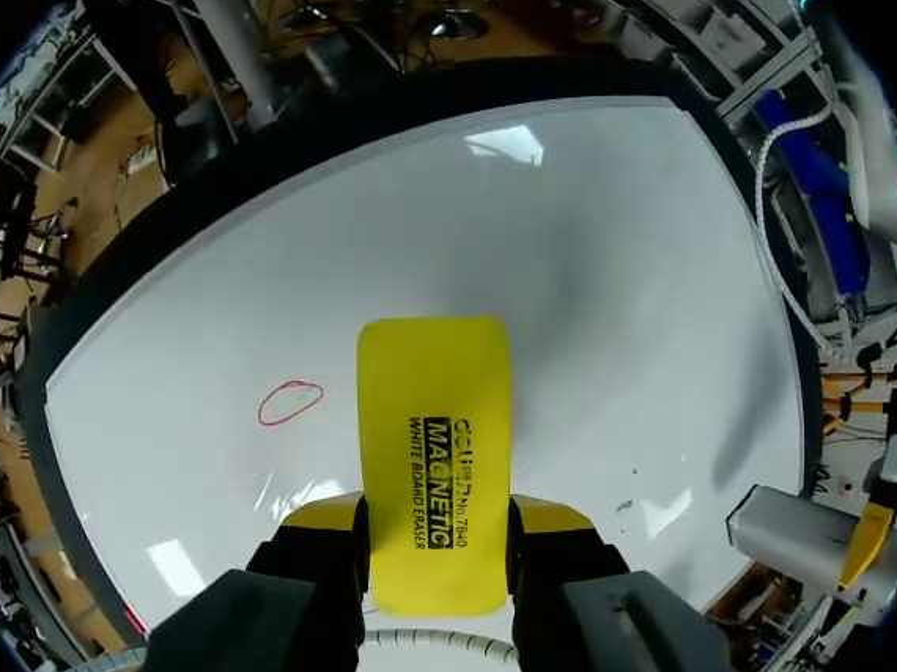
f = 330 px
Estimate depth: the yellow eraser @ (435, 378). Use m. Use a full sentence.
In camera coordinates, the yellow eraser @ (435, 378) has a depth of 0.095 m.
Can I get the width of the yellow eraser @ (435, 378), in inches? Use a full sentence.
The width of the yellow eraser @ (435, 378) is 1.7 in.
